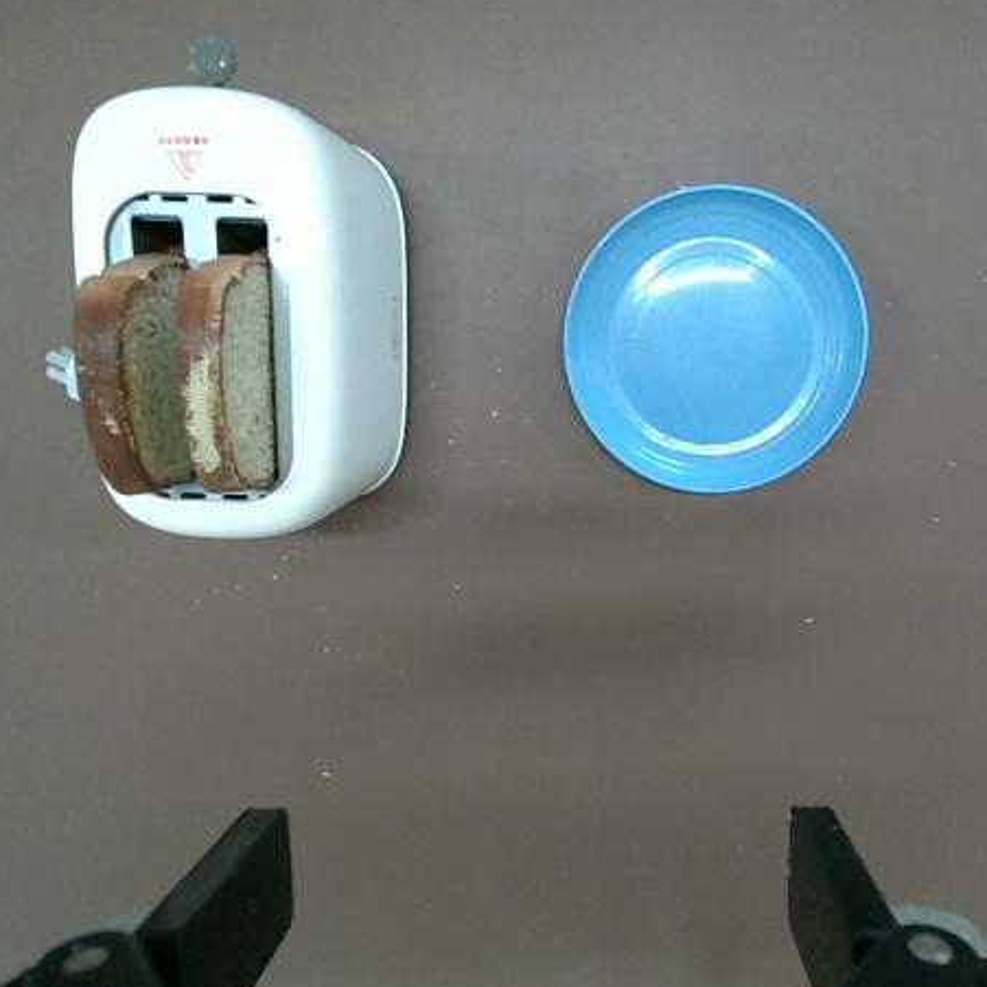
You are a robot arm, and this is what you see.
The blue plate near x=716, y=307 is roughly 0.196 m across.
